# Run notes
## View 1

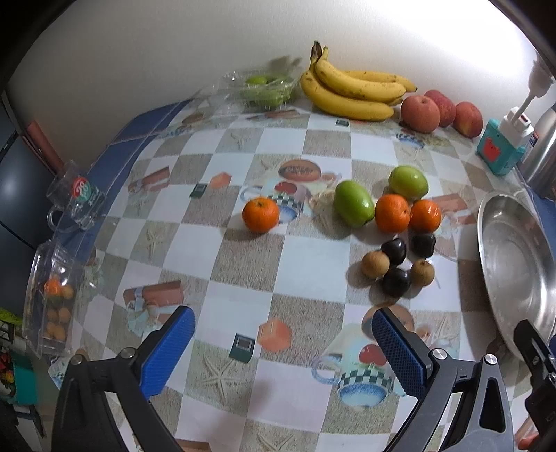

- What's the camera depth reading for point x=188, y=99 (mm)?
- 441 mm
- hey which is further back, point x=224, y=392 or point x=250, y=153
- Point x=250, y=153
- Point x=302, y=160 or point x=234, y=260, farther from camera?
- Point x=302, y=160
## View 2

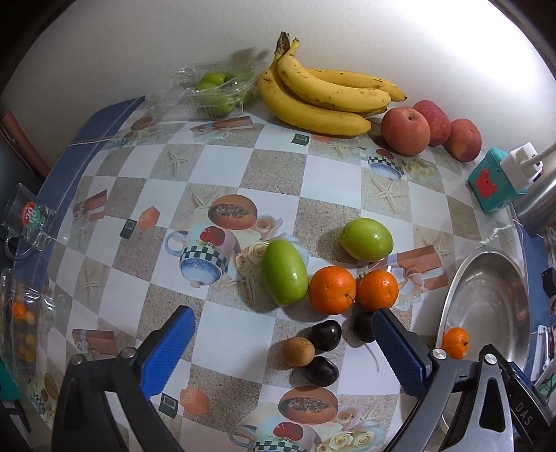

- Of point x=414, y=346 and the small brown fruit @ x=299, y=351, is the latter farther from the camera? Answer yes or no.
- Yes
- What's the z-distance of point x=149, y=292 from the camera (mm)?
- 184 mm
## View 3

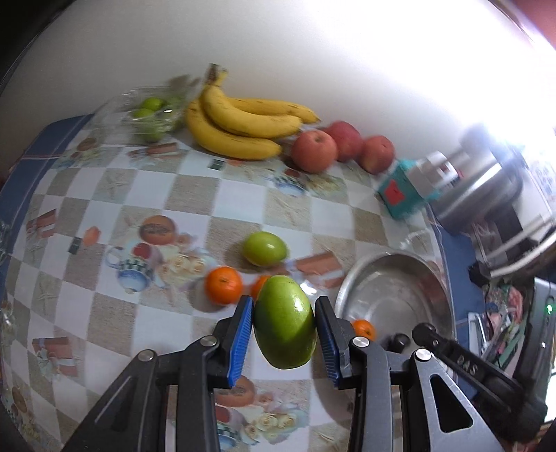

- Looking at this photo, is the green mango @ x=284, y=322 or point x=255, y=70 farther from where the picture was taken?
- Point x=255, y=70
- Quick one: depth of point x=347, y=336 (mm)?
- 81 mm
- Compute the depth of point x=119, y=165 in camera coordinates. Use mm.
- 250 mm
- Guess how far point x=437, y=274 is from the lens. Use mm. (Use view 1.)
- 179 mm
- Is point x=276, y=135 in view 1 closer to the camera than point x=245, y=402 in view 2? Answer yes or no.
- No
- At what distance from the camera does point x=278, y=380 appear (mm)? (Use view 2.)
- 157 mm
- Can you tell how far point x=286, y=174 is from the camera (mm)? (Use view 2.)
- 230 mm
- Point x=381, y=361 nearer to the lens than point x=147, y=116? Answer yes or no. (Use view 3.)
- Yes
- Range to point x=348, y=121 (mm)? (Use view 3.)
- 379 mm
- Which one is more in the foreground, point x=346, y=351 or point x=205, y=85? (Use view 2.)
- Point x=346, y=351
